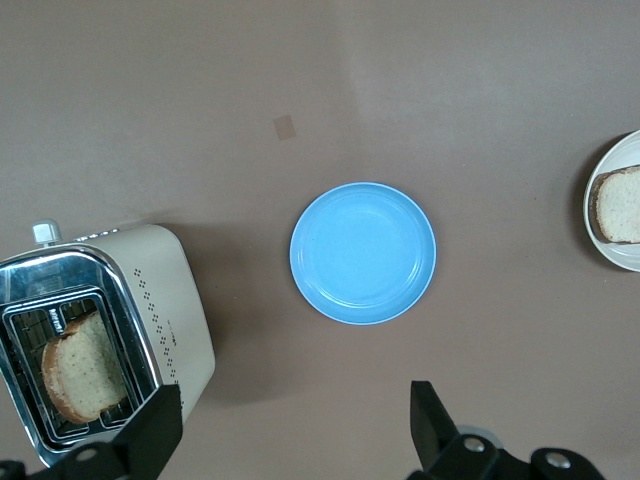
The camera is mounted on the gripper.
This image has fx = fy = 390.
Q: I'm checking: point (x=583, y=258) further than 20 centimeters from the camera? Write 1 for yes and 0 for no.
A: 1
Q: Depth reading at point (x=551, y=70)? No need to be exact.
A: approximately 51 centimeters
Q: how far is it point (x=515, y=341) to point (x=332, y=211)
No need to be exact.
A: approximately 34 centimeters
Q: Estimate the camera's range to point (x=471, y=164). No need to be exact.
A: approximately 53 centimeters
